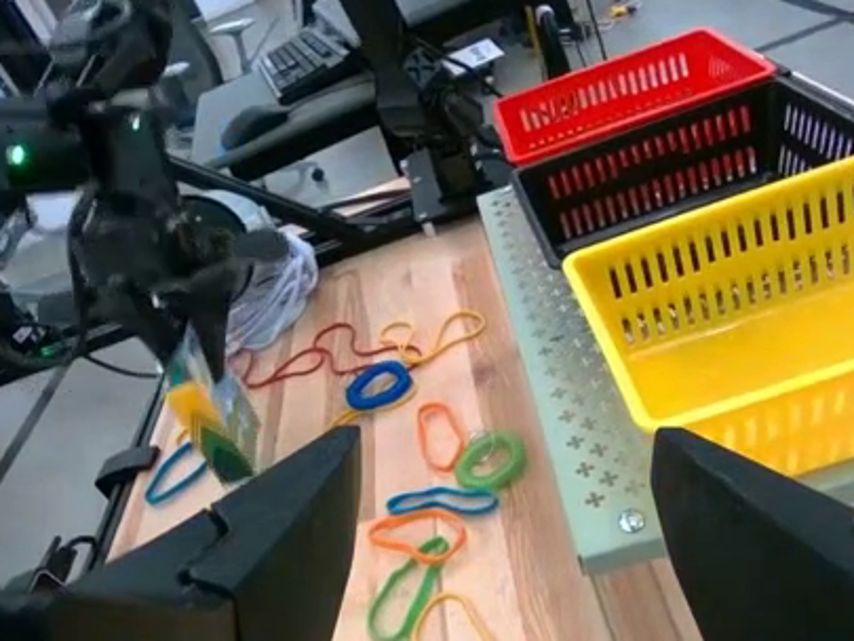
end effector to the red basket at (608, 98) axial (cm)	40.5
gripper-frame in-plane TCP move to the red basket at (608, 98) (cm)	10.1 right and 4.5 up
